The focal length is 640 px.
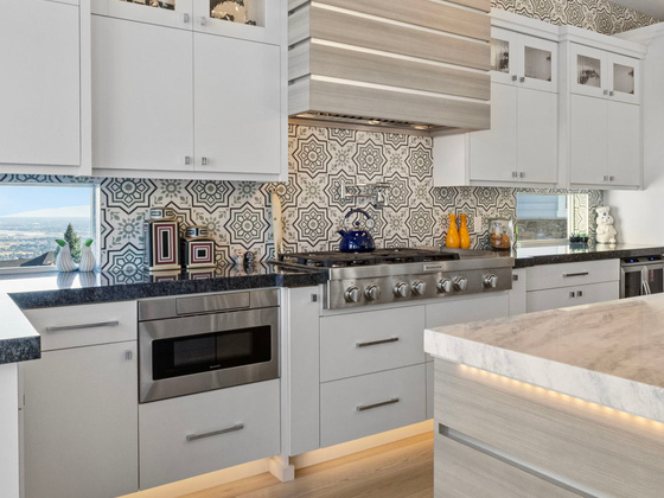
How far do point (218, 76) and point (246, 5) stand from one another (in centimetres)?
39

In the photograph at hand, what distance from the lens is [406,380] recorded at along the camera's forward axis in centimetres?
318

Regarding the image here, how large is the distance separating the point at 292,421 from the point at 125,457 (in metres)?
0.67

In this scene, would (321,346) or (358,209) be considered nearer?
(321,346)

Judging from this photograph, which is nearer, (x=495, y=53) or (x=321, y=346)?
(x=321, y=346)

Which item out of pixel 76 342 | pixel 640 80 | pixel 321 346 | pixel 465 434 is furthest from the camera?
pixel 640 80

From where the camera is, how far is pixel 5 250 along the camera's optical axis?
114 inches

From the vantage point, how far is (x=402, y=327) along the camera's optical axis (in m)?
3.14

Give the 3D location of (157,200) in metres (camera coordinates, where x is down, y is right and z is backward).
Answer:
(-0.23, -0.80, -3.11)

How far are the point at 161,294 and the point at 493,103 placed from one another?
224 centimetres

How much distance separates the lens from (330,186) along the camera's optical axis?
357cm

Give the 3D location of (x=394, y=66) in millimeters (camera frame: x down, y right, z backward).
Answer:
(-911, 315, -3137)

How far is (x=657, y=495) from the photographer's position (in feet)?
3.25

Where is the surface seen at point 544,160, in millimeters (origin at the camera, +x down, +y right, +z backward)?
(-574, 1386, -3989)

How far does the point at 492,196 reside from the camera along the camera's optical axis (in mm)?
4218

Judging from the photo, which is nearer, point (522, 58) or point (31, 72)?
point (31, 72)

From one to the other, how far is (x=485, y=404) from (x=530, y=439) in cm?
13

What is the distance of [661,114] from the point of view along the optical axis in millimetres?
4316

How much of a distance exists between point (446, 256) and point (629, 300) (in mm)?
1635

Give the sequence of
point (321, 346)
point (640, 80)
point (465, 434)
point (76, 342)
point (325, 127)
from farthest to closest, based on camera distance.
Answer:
point (640, 80) → point (325, 127) → point (321, 346) → point (76, 342) → point (465, 434)

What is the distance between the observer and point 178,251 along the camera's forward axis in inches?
120

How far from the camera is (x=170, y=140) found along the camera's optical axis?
9.34 ft

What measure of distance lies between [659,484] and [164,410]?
205 centimetres
